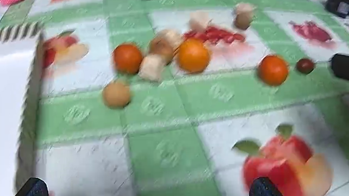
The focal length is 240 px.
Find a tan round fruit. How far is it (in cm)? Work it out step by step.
Location: (116, 94)
Edge pixels: (102, 99), (130, 90)
Size in pixels = √((130 − 102)² + (99 − 90)²) = 29 px
Physical size ≈ 2.5 cm
Distance = focal length × physical size / size in pixels = 240 × 2.5 / 29 = 20.7 cm
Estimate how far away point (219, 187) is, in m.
0.157
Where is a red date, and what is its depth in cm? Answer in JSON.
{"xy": [304, 65], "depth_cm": 23.7}
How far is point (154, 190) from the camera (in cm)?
15.5
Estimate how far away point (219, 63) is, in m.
0.252
